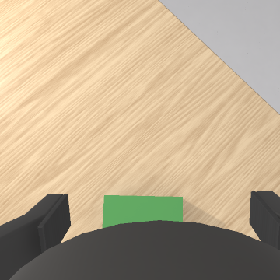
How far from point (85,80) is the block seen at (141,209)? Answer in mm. 157 millimetres
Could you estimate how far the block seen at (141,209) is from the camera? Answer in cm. 26.0 centimetres
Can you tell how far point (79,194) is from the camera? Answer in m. 0.287 metres
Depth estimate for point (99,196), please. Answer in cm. 28.6 centimetres
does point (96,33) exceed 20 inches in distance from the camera no
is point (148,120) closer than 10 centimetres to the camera no
